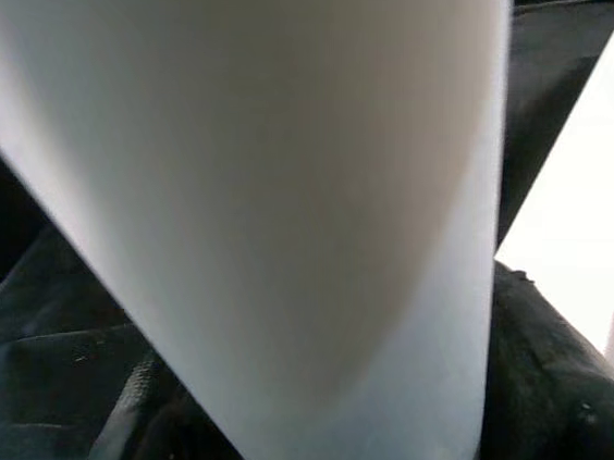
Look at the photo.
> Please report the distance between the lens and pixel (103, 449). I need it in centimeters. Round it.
6
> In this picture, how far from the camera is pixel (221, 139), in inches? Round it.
2
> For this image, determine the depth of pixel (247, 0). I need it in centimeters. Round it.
4
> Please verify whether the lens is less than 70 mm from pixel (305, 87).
Yes
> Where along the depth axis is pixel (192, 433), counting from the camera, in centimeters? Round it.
6
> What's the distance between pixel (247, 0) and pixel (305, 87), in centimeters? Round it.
1
